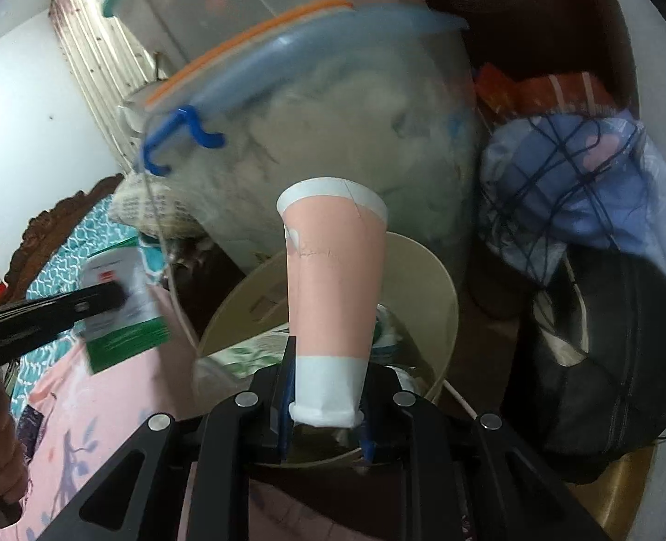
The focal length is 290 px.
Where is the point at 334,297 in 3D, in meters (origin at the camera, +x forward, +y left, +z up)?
(0.080, 0.000, -0.008)

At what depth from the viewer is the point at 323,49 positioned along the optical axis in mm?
139

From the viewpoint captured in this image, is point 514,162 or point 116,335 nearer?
point 116,335

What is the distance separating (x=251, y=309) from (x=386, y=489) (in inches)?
10.35

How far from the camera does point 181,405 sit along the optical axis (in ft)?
0.634

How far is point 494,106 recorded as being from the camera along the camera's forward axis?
602 millimetres

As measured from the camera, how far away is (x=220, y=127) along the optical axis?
8.45 inches

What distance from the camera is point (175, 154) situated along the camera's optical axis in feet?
0.924

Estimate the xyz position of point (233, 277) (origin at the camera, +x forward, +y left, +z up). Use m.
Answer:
(0.578, 0.211, -0.015)

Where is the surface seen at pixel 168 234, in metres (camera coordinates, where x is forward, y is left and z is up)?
(0.485, 0.318, 0.071)

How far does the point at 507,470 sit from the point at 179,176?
41.4 cm

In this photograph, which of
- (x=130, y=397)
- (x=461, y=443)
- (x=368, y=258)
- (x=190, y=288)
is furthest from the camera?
(x=190, y=288)

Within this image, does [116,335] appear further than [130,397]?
No

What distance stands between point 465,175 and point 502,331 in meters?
0.216

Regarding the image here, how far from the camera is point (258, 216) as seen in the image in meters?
0.328

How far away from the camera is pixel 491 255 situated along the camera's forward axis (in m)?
0.433

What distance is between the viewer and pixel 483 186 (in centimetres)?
39.4

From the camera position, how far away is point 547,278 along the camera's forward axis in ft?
1.115

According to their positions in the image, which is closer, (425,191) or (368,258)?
(368,258)

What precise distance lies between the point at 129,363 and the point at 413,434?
12.87 inches

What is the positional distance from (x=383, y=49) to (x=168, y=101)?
0.697 ft

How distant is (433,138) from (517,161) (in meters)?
0.221

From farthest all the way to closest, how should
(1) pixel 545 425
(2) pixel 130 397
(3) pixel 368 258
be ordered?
(1) pixel 545 425, (2) pixel 130 397, (3) pixel 368 258
